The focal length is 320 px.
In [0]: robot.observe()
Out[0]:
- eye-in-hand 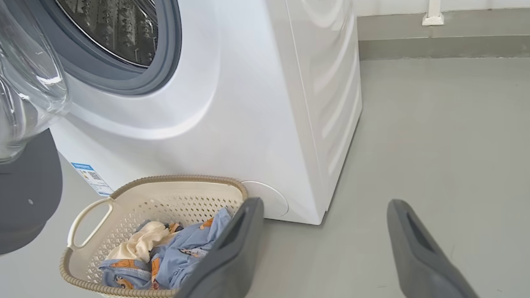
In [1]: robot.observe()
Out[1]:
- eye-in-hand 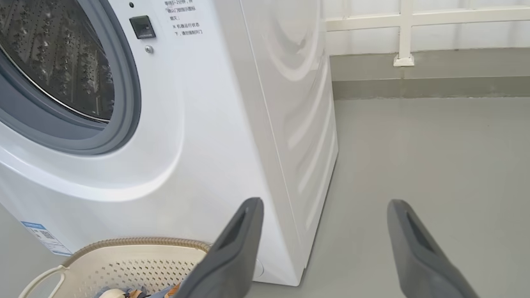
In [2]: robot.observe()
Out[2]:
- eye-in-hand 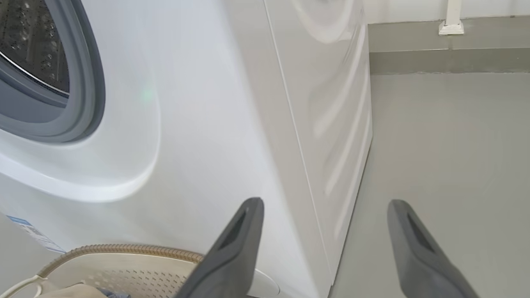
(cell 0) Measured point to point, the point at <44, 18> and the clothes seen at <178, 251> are 17 inches apart.
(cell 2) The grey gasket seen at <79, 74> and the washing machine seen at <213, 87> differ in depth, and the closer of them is the washing machine.
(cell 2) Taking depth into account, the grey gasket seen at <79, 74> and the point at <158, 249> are 10 inches apart.
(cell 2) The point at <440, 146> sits 25 inches from the camera.
